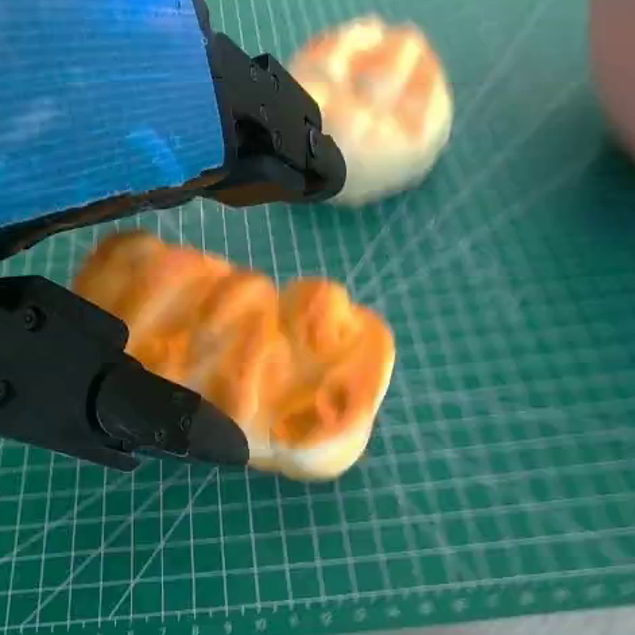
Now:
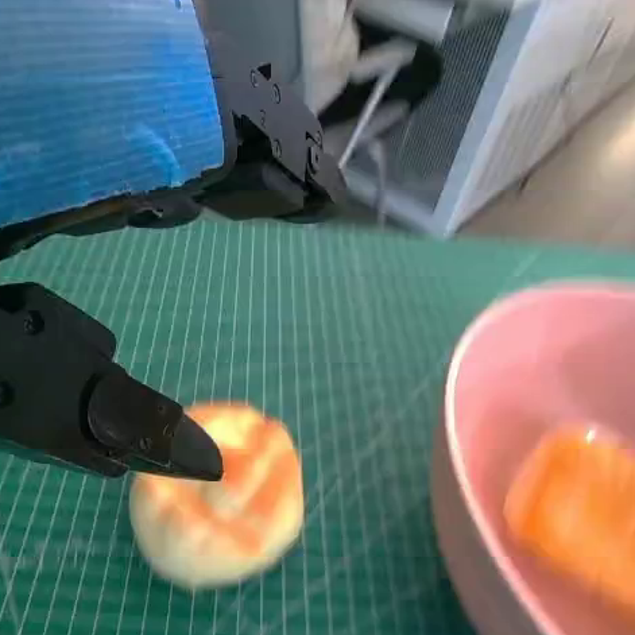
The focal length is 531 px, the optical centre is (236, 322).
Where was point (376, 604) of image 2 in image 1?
[538, 184]
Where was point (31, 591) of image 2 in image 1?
[200, 231]
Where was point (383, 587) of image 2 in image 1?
[545, 169]
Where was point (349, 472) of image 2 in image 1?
[483, 90]
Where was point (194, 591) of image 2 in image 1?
[358, 203]
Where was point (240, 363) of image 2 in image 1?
hidden
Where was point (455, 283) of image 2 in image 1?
out of view
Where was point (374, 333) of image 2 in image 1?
out of view
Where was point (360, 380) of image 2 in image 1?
[471, 16]
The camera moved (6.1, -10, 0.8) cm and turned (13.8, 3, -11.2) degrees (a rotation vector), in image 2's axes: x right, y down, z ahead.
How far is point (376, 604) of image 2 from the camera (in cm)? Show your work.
Same point in image 1: (538, 184)
Lens distortion: small
Without the rotation = (538, 184) rotated by (-13.8, -3, 11.2) degrees = (505, 371)
Disparity in y = 371 - 604 = -233 px
Pixels from centre = 371 - 322 = 49 px
Depth = (focal length * move down - pixels from centre * move ahead) / disparity = (531 * (-10) - 49 * 0.8) / (-233) = (-5310 - 39.2) / (-233) = -5349.2 / (-233) = 23.0 cm
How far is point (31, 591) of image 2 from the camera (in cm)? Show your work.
Same point in image 1: (200, 231)
Lens distortion: small
Without the rotation = (200, 231) rotated by (-13.8, -3, 11.2) degrees = (178, 351)
Disparity in y = 351 - 591 = -240 px
Pixels from centre = 351 - 322 = 29 px
Depth = (focal length * move down - pixels from centre * move ahead) / disparity = (531 * (-10) - 29 * 0.8) / (-240) = (-5310 - 23.2) / (-240) = -5333.2 / (-240) = 22.2 cm
